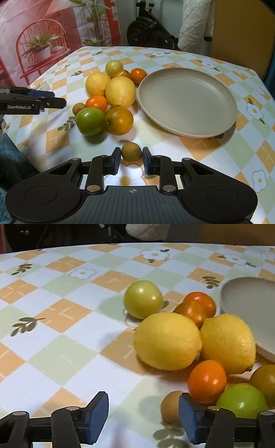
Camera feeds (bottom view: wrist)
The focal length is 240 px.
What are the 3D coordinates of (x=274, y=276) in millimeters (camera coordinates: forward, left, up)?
(448, -291, 129)

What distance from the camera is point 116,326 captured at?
0.294 metres

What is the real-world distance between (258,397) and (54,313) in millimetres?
258

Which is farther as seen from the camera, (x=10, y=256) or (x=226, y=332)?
(x=10, y=256)

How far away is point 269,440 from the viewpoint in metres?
0.068

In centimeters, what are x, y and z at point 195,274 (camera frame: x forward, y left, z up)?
(41.6, -10.4, 11.2)

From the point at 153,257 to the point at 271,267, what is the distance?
0.281m

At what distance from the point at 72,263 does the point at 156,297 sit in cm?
21.3

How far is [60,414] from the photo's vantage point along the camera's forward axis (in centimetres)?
9.7

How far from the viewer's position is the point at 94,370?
24.0 cm

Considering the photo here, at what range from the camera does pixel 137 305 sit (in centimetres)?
28.1

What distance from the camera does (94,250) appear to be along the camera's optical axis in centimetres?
46.8

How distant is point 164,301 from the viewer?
0.342 metres

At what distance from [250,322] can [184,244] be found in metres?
0.300

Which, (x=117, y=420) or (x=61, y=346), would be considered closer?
(x=117, y=420)

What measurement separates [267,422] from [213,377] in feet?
0.392

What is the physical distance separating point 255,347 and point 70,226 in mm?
1175

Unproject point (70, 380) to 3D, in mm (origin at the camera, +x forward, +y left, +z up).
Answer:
(228, 66, -44)

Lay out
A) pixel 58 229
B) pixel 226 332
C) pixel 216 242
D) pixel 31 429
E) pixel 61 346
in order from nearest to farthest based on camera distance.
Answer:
pixel 31 429 < pixel 226 332 < pixel 61 346 < pixel 216 242 < pixel 58 229

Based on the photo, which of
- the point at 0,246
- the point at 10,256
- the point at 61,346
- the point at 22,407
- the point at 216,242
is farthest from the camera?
the point at 0,246

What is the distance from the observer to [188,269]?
0.429m

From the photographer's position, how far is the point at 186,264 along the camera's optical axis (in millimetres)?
442

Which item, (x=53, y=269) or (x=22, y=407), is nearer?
(x=22, y=407)
